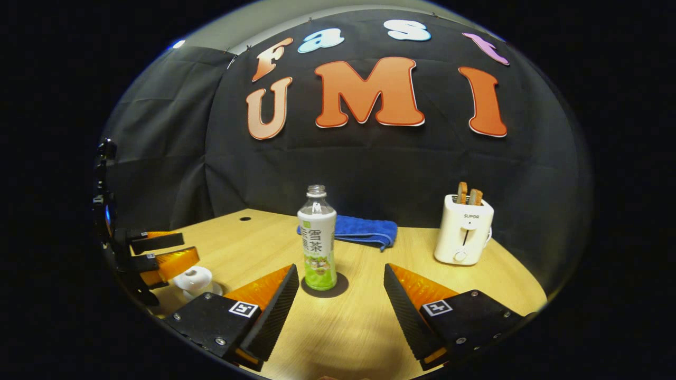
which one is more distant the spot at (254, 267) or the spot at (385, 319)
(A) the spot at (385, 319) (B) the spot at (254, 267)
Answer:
B
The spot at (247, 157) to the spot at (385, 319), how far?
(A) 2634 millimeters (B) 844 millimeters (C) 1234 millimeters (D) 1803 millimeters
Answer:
B
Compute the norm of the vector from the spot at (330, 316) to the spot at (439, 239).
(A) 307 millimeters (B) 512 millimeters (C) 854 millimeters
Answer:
A
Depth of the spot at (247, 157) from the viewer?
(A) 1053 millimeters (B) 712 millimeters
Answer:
B
